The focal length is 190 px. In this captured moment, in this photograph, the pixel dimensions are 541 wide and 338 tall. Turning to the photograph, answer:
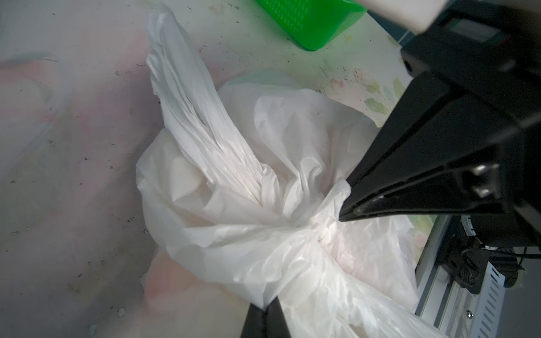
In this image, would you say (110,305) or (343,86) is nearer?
(110,305)

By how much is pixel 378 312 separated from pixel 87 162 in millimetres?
283

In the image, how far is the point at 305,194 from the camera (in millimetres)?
107

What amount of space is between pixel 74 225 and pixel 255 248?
215 millimetres

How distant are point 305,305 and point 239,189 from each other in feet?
0.20

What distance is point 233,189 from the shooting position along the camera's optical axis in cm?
10.0

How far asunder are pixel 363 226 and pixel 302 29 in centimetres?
32.1

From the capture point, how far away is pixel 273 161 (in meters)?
0.12

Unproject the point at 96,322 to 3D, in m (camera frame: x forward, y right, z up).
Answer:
(0.173, -0.153, -0.117)

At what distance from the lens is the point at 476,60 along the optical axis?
0.07 metres

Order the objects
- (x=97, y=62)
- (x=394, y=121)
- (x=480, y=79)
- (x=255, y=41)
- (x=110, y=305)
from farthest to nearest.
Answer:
1. (x=255, y=41)
2. (x=97, y=62)
3. (x=110, y=305)
4. (x=394, y=121)
5. (x=480, y=79)

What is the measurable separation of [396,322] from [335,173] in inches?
3.03

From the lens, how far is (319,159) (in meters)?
0.12

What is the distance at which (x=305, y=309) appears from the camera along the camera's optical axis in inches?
3.40

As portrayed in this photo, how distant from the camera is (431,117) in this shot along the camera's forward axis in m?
0.08

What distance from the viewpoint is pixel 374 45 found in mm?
396

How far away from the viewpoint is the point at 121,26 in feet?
0.85

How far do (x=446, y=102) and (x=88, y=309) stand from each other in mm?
289

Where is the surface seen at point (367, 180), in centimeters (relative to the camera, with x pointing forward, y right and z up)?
(9.3, 5.1, 0.2)

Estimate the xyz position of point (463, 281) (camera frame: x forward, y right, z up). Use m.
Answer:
(0.276, 0.293, -0.131)

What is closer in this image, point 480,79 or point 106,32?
point 480,79

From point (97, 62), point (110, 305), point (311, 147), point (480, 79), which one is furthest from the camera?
point (97, 62)
